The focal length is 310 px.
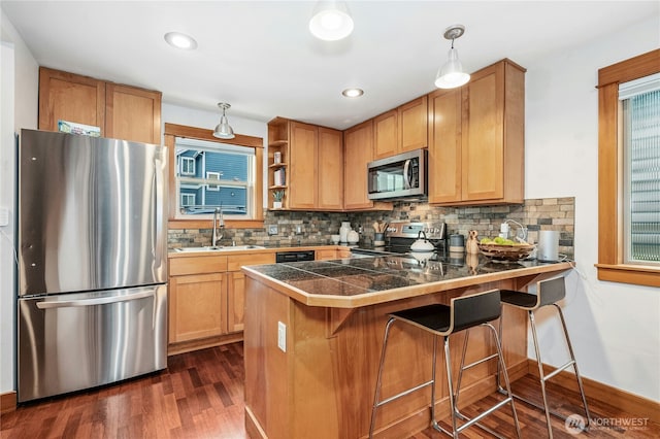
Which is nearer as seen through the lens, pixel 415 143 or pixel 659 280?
pixel 659 280

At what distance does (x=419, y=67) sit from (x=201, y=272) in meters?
2.58

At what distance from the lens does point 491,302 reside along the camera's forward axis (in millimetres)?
1442

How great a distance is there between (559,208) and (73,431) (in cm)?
340

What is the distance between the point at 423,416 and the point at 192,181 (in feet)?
10.1

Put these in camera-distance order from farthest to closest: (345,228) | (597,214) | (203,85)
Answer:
(345,228) → (203,85) → (597,214)

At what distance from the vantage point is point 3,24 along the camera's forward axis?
183 cm

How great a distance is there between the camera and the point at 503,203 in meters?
2.54

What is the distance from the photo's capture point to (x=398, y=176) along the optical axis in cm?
322

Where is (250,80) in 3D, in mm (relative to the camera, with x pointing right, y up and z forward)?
(-685, 1188, 2676)

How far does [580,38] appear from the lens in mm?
2068

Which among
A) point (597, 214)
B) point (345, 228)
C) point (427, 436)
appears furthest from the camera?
point (345, 228)

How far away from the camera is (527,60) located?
7.70ft

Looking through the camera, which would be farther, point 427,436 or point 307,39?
point 307,39

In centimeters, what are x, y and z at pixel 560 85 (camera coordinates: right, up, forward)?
(167, 98, 227)

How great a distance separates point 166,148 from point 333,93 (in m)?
1.54

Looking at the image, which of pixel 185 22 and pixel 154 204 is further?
pixel 154 204

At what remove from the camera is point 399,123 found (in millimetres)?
3252

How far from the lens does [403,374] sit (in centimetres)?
173

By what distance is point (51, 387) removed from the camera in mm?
2074

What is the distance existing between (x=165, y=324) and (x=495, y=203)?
282 cm

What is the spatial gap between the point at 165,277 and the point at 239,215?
1366 mm

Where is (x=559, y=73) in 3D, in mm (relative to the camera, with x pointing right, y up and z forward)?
(1670, 1062, 2273)
